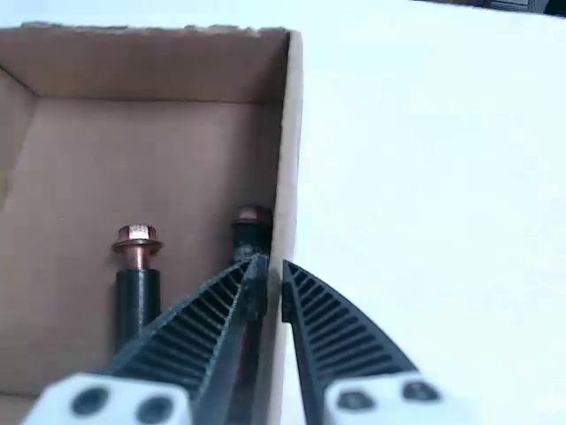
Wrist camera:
**Question:** Can you see whether the spot at pixel (551, 389) or the spot at pixel (141, 72) is farther from the camera?
**Answer:** the spot at pixel (141, 72)

**Question:** From this vantage point, how far off is the spot at pixel (462, 103), in centimeters?
**Answer:** 24.2 centimetres

**Question:** Which of the spot at pixel (274, 76) and the spot at pixel (338, 49) is at the greater distance from the camera?
**Answer:** the spot at pixel (338, 49)

**Question:** how far away is the spot at pixel (402, 125) from the camera in this shot
[centimeters]
**Answer:** 24.1 centimetres

